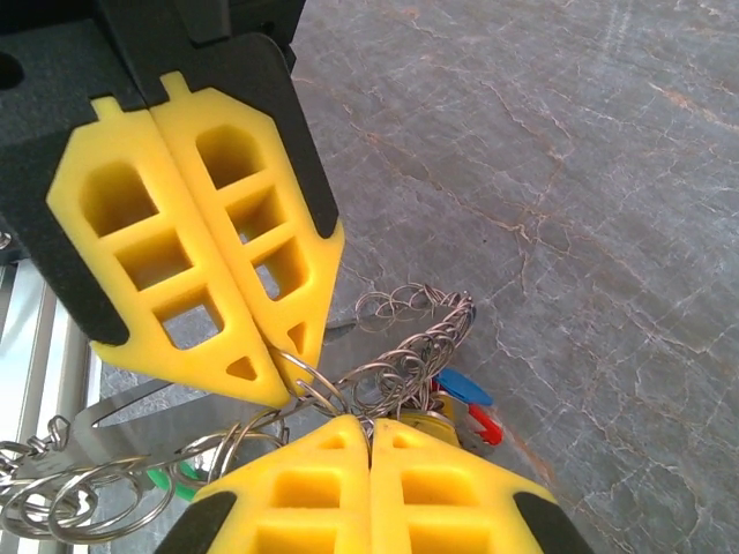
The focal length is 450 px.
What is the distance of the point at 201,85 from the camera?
0.256ft

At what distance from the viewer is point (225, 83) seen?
80 mm

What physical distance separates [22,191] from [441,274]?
201mm

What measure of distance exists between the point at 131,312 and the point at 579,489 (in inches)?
7.08

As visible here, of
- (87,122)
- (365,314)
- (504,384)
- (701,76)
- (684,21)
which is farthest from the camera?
(684,21)

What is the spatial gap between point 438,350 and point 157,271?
9.0cm

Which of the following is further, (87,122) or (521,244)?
(521,244)

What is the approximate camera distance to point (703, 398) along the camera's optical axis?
0.193 metres

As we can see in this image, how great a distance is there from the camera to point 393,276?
250mm

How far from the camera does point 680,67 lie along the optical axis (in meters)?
0.326

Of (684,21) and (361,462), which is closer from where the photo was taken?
(361,462)

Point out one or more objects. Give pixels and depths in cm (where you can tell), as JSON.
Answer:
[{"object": "blue key", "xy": [462, 384], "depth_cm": 17.0}, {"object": "red key", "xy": [486, 431], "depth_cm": 18.9}, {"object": "keyring", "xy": [440, 339]}]

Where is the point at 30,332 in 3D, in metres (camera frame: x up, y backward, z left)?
(-0.035, -0.259, 0.199)

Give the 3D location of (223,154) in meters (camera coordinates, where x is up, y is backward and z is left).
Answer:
(0.023, -0.087, 0.029)

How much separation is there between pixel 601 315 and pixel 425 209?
11.4 centimetres

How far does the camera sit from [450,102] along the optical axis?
1.094 ft

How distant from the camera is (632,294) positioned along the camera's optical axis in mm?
226

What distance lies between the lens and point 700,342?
0.683ft
